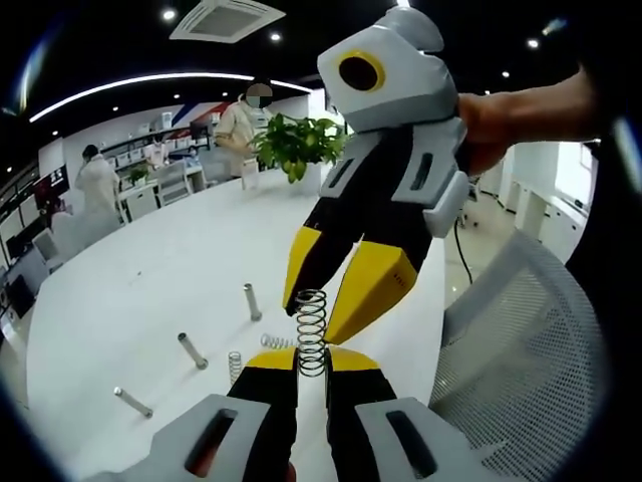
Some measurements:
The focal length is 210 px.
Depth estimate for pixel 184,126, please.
402.0 cm

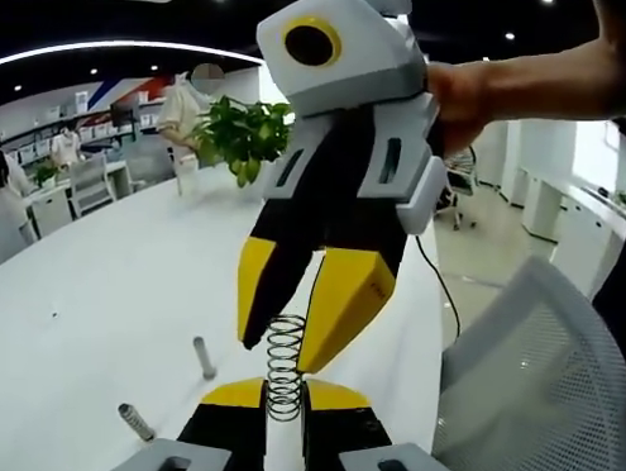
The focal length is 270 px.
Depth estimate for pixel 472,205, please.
366.6 cm

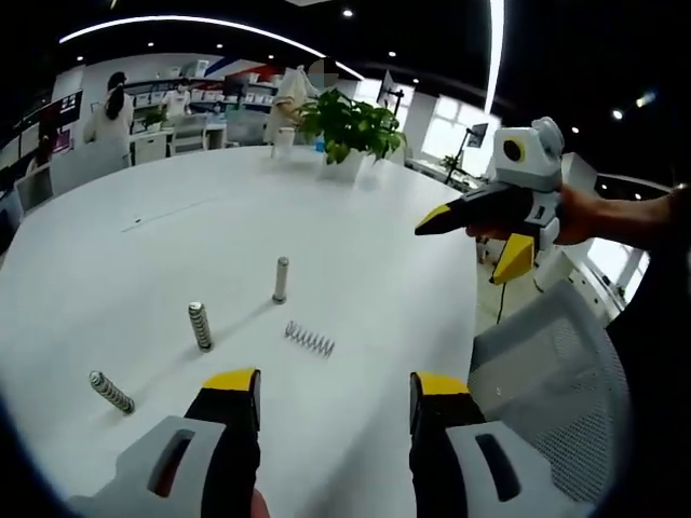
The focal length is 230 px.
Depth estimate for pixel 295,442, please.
13.9 cm

